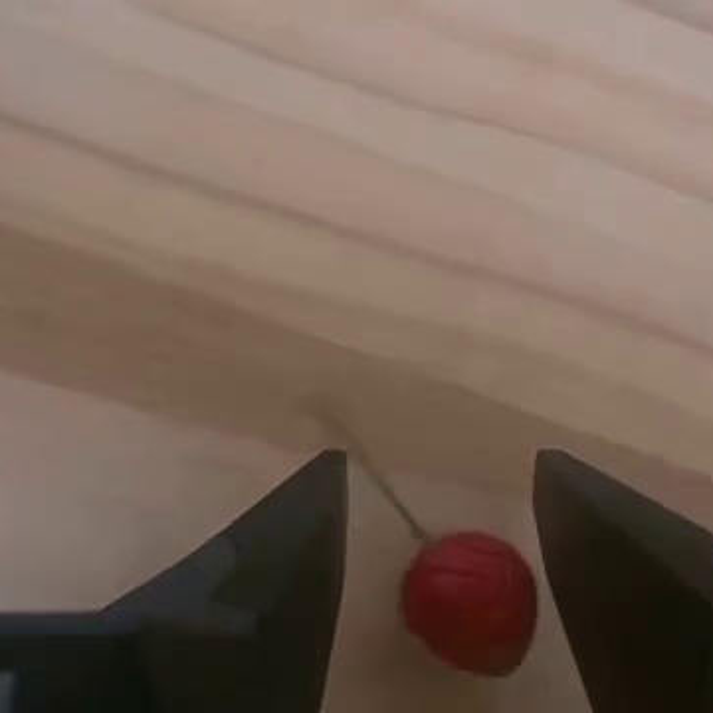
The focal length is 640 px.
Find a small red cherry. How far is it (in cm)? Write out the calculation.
Position in the image: (468, 599)
Edge pixels: (402, 583), (534, 617)
Span in pixels = √((534 - 402)² + (617 - 583)²) = 136 px
True span ≈ 2.3 cm
Depth = focal length · true span / span in pixels = 640 · 2.3 / 136 = 10.8 cm
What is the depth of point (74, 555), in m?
0.11
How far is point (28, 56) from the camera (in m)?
0.14
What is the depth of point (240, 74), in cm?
14.6
